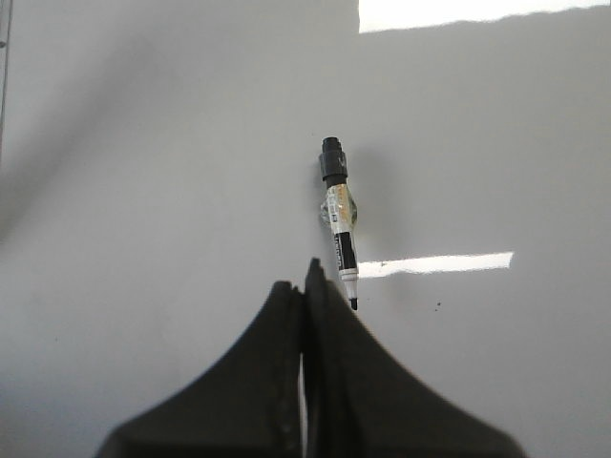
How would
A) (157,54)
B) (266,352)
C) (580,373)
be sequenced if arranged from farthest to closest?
(157,54), (580,373), (266,352)

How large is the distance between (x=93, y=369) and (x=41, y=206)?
0.144 metres

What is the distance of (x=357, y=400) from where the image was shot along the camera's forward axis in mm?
65

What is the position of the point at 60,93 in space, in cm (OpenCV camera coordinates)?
(-22.2, -10.3, 42.6)

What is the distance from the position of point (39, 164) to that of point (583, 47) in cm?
48.5

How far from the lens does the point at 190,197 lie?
0.398 meters

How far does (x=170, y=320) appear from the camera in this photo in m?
0.374

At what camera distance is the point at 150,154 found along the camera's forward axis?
40.9 centimetres

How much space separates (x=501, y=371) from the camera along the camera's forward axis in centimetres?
35.1

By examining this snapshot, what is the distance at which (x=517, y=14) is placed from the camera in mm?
423

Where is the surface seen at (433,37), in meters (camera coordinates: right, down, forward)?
(0.114, -0.152, 0.422)

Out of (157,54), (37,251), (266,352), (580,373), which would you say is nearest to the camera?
(266,352)

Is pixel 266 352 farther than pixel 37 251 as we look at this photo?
No

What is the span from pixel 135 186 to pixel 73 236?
0.210 ft

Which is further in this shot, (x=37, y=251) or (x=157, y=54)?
(x=157, y=54)

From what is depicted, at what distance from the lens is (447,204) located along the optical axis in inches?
15.13

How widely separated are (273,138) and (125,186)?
133mm

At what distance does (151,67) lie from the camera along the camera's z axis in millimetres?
429

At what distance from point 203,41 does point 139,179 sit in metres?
0.141

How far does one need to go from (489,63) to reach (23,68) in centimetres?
42.0

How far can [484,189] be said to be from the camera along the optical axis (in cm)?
38.6

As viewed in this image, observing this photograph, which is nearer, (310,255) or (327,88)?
(310,255)

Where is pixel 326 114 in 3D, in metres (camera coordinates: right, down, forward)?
(0.017, -0.081, 0.410)
